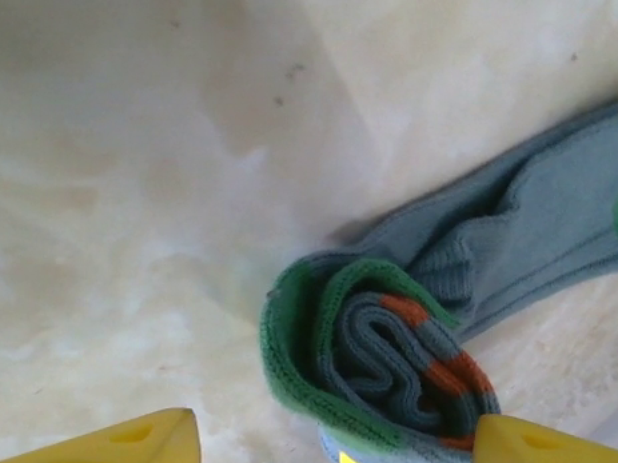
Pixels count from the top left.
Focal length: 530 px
Input: What advance is still needed to bring the fingertips level with the sock at x=610, y=192? [cm]
Output: 9.3cm in the pointing direction.
Input: can u tell if the sock at x=610, y=192 is left or right of gripper
Output: For the sock at x=610, y=192, it's right.
